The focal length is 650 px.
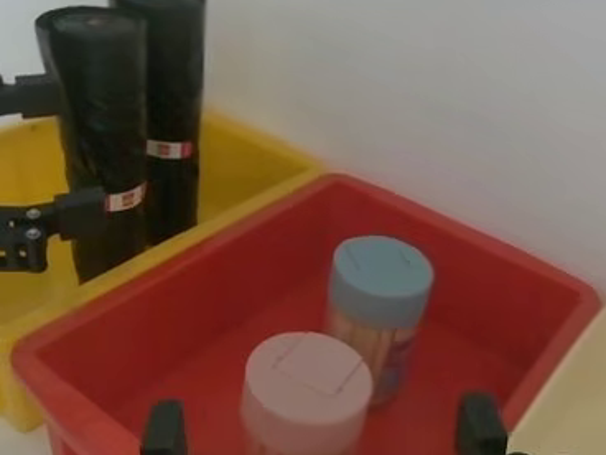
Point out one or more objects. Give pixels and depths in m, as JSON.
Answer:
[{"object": "garbage bag", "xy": [101, 109], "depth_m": 0.315}]

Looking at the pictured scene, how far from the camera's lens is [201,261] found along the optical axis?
326 millimetres

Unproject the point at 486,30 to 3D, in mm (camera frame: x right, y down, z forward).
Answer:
(98, -105, 355)

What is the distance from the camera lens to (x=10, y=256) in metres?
0.228

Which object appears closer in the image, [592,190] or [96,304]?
[96,304]

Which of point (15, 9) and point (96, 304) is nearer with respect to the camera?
point (96, 304)

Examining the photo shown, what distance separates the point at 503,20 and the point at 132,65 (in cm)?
19.2

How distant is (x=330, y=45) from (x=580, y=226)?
186 millimetres

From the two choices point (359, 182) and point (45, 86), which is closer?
point (45, 86)

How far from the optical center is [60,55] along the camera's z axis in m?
0.297

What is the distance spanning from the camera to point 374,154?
0.422 metres

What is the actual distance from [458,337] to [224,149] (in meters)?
0.198

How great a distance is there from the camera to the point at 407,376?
34.9 cm

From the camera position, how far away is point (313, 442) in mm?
231

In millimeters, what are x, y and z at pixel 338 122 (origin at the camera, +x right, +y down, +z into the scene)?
(23, -68, 430)

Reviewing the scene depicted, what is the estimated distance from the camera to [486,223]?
388 millimetres

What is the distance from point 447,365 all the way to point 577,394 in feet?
0.226

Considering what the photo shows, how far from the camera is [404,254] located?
32.0 cm
